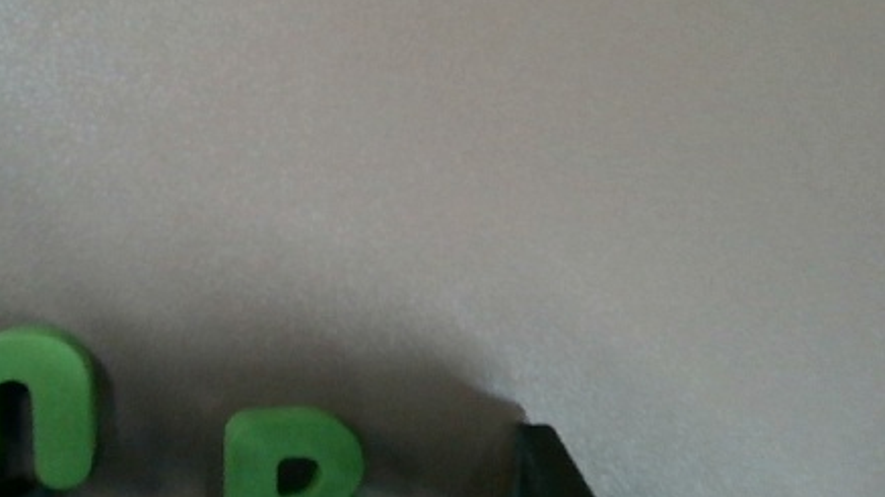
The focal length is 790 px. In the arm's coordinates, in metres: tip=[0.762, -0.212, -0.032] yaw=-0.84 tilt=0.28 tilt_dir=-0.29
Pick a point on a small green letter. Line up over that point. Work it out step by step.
Small green letter: at (277, 445)
Going straight down, the gripper lands at: (277, 456)
Error right in the picture ≈ -0.006 m
Error up in the picture ≈ 0.012 m
Picture right, in the arm's axes = (cos(yaw), sin(yaw)) = (cos(-0.84), sin(-0.84)) = (0.667, -0.745)
Picture up, in the arm's axes = (-sin(yaw), cos(yaw)) = (0.745, 0.667)
Move = error right × picture right + error up × picture up = -0.006 × (0.667, -0.745) + 0.012 × (0.745, 0.667) = (0.005, 0.012) m
Goal = tip + move = (0.762, -0.212) + (0.005, 0.012) = (0.767, -0.200) m
Distance to move = √(0.005² + 0.012²) = 0.013 m
Lined up already (within 0.02 m)? 0.013 < 0.02, so yes
